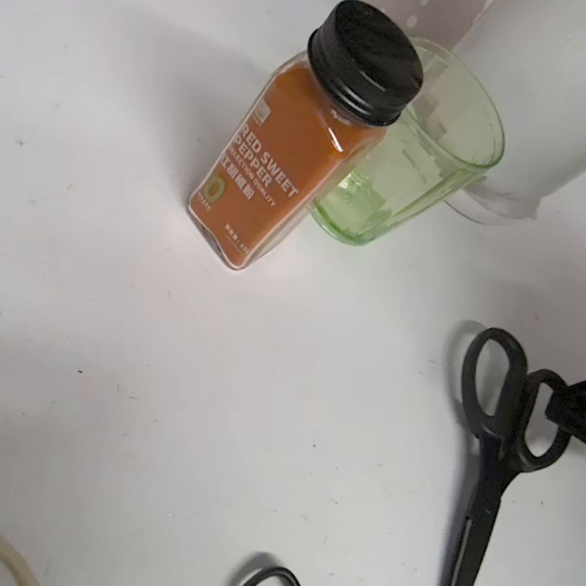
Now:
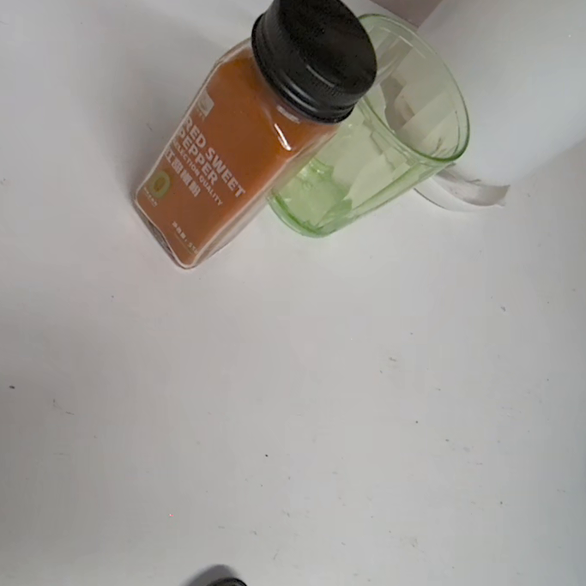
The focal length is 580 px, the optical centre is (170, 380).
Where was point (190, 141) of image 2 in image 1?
[245, 146]
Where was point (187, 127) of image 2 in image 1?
[243, 134]
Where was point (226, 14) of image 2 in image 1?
[269, 42]
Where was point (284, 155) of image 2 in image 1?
[336, 157]
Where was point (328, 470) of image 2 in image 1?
[372, 463]
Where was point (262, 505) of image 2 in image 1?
[311, 492]
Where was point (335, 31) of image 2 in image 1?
[383, 45]
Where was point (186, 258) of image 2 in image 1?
[237, 259]
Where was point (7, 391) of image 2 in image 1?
[75, 375]
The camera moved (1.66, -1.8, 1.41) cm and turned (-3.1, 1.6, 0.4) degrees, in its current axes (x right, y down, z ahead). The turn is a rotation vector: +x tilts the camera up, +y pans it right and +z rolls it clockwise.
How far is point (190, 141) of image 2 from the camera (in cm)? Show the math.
Match in image 1: (245, 146)
Lens distortion: small, but non-square pixels can throw off triangulation
Estimated depth ≈ 22.4 cm
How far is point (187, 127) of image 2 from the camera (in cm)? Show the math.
Match in image 1: (243, 134)
Lens distortion: small, but non-square pixels can throw off triangulation
Estimated depth ≈ 22.3 cm
